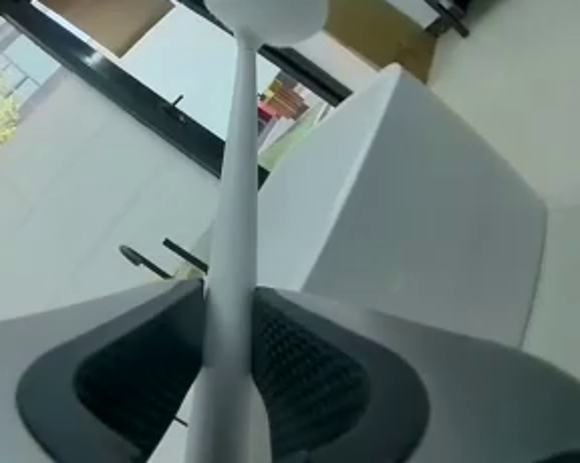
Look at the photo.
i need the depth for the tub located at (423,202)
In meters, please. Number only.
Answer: 0.55
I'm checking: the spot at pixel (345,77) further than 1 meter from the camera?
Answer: yes
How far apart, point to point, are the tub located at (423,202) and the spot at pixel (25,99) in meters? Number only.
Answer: 1.95
